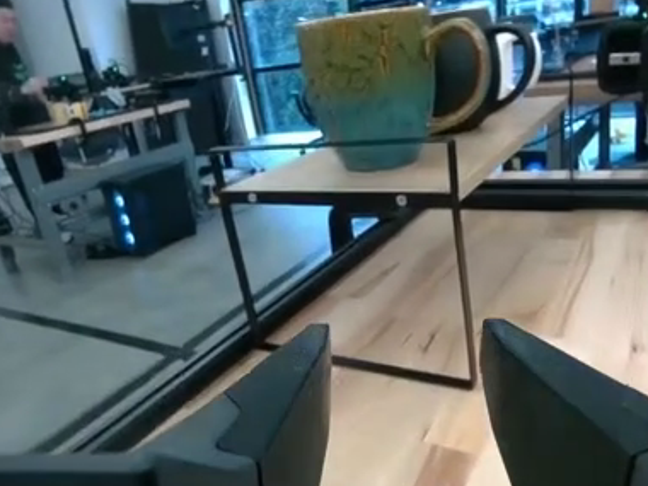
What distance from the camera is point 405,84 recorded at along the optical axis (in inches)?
15.14

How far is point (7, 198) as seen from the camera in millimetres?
3294

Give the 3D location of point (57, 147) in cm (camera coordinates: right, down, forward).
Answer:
(-160.2, -57.5, 340.4)

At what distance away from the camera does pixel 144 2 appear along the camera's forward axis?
13.357 feet

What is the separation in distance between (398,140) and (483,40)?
8.9cm

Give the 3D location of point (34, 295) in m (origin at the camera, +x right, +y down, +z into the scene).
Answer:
(-1.524, 0.280, 2.983)

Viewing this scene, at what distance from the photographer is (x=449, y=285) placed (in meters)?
0.552

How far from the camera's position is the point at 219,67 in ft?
13.437

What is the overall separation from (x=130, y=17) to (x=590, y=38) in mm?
2991

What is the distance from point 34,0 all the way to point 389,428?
4596 millimetres

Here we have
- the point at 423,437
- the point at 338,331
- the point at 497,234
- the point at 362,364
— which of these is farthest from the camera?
the point at 497,234

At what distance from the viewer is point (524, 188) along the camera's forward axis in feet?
2.446

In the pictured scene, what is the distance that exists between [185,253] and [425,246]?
275.3cm

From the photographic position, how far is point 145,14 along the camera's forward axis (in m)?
3.881

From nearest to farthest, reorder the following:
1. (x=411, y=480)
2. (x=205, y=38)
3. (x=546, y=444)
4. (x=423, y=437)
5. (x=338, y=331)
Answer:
(x=546, y=444)
(x=411, y=480)
(x=423, y=437)
(x=338, y=331)
(x=205, y=38)

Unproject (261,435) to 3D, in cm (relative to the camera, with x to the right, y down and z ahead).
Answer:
(-0.7, 2.2, 6.2)

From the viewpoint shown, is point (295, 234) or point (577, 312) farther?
point (295, 234)

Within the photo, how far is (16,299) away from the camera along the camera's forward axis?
2975mm

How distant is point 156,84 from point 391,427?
152.91 inches

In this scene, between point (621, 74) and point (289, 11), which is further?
point (289, 11)

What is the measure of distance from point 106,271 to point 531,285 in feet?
9.767

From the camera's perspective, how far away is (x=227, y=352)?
0.475 metres

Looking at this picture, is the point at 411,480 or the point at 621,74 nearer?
the point at 411,480
